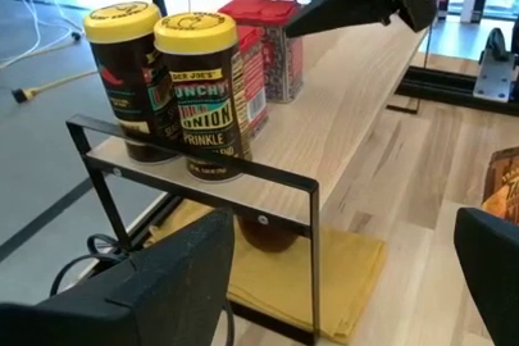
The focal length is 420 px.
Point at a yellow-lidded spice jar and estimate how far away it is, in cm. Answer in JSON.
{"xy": [197, 40], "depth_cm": 23.8}
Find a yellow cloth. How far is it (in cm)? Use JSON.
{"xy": [268, 286], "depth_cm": 39.3}
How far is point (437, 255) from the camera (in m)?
0.425
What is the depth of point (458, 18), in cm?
315.7
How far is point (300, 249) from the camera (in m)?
0.428
